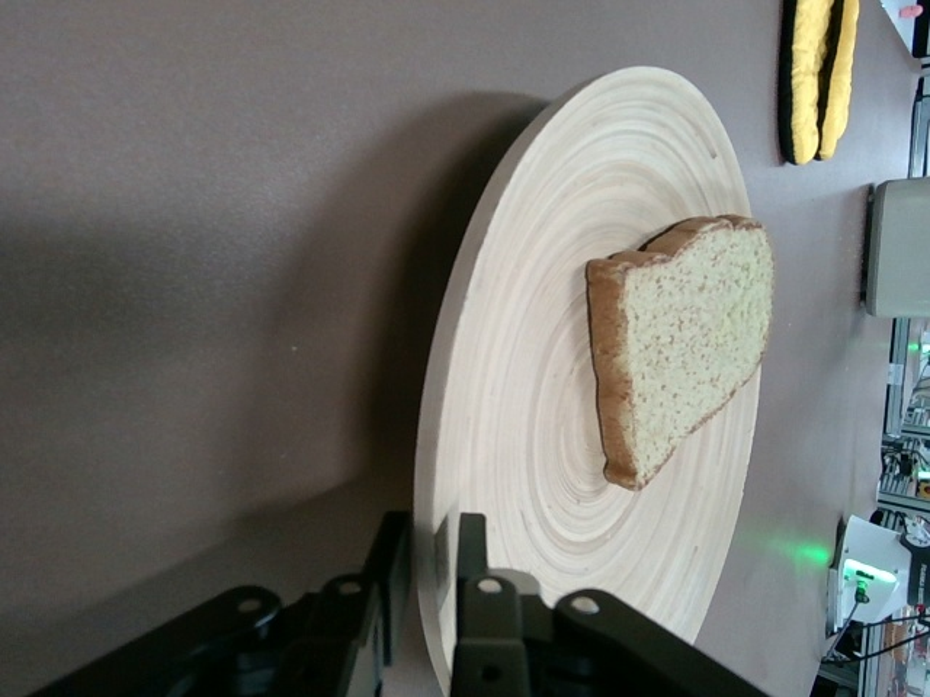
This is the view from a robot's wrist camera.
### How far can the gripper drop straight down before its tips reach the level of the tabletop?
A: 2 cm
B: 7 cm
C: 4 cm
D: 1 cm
C: 4 cm

